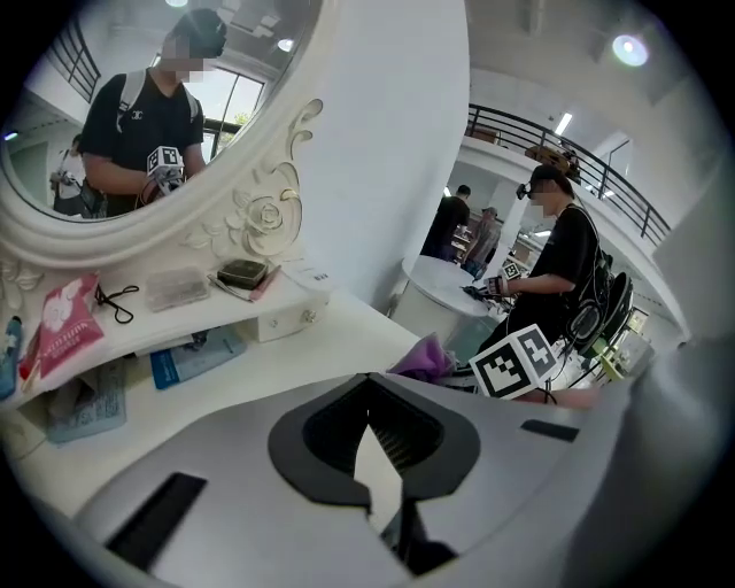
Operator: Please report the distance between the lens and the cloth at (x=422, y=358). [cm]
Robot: 27.7
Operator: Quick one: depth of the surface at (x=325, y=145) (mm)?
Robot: 301
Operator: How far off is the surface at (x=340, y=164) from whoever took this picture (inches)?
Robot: 14.5
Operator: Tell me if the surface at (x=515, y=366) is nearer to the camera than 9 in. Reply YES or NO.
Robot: YES
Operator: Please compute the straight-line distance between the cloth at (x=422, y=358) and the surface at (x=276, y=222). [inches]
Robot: 13.7
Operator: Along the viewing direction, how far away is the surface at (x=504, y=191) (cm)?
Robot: 235.1
